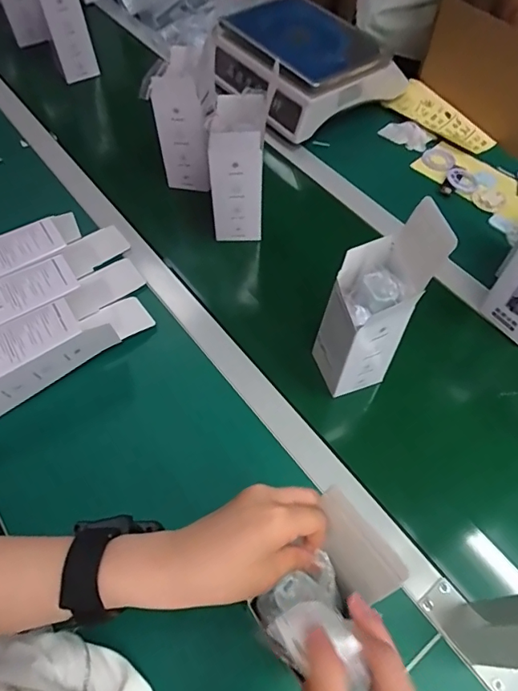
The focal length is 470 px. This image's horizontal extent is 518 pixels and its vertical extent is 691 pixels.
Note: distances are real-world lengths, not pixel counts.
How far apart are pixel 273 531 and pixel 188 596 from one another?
6.5 cm

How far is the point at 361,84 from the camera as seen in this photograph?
83.2 centimetres

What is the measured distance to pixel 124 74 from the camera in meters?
0.997

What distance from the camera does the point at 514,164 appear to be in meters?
0.839

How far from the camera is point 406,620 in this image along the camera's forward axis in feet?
1.584

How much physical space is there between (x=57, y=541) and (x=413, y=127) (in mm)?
882

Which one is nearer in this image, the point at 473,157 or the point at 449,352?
the point at 449,352

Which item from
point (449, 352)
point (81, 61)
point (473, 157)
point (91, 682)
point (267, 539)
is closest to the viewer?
point (267, 539)

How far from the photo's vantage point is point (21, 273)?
1.982ft

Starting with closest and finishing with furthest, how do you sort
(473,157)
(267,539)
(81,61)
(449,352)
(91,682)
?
(267,539)
(91,682)
(449,352)
(473,157)
(81,61)

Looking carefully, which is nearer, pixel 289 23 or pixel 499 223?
pixel 499 223

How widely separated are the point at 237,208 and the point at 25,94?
72.9 centimetres

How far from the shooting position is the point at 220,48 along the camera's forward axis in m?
0.849

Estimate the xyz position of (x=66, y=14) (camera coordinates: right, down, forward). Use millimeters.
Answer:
(-357, -614, 875)

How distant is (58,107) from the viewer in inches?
42.72

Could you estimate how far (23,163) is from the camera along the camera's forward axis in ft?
2.703

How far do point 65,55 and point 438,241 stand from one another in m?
0.886

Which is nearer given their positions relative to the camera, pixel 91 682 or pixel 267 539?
pixel 267 539

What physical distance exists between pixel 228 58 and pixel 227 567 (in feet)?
2.879

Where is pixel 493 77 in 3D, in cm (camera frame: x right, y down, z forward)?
(41.3, -47.2, 83.3)

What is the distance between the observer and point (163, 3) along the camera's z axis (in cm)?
101.2

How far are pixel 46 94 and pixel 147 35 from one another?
0.850 ft

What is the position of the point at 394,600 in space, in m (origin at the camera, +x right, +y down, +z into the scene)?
(0.142, 0.268, 0.498)
